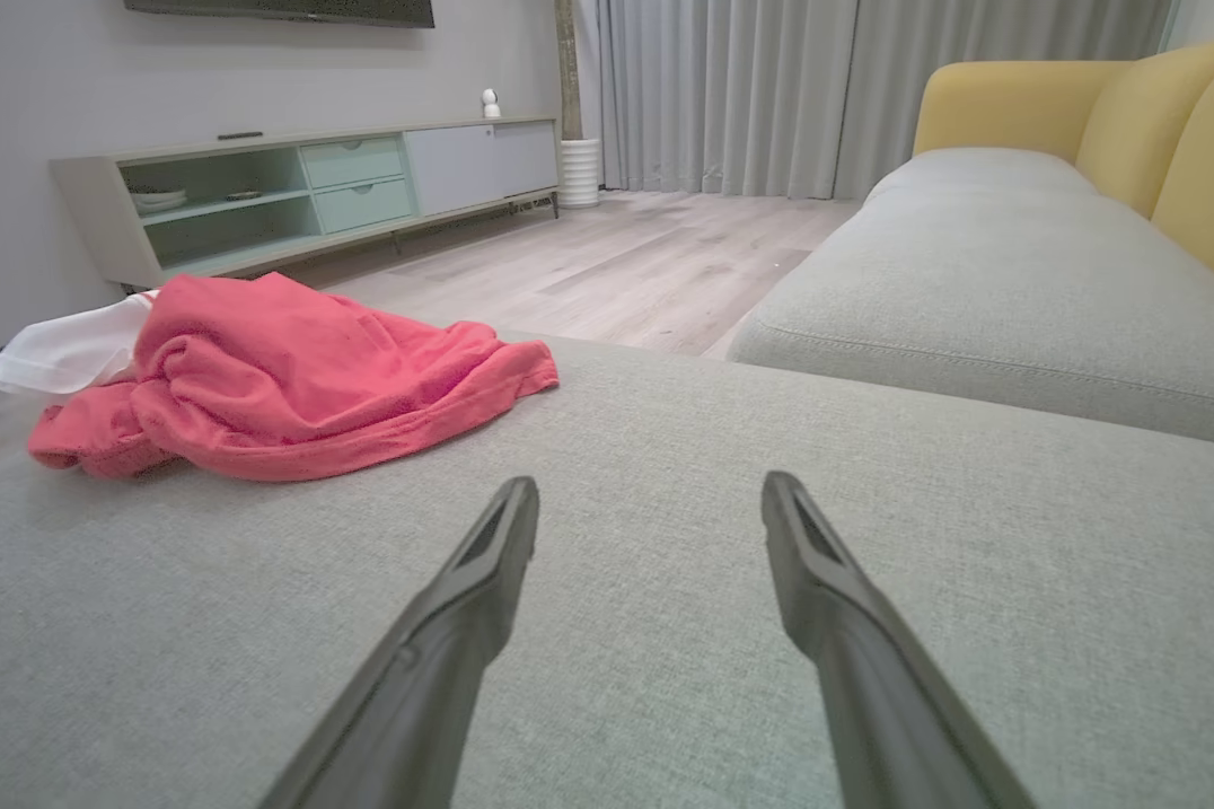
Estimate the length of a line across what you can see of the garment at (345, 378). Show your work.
Real size: about 26.1 cm
Edges: (135, 374), (555, 383)
Apparent size = sqrt((555 - 135)^2 + (383 - 374)^2) = 420 px
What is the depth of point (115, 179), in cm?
144.8
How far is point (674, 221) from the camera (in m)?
2.927
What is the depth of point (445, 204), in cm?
243.0
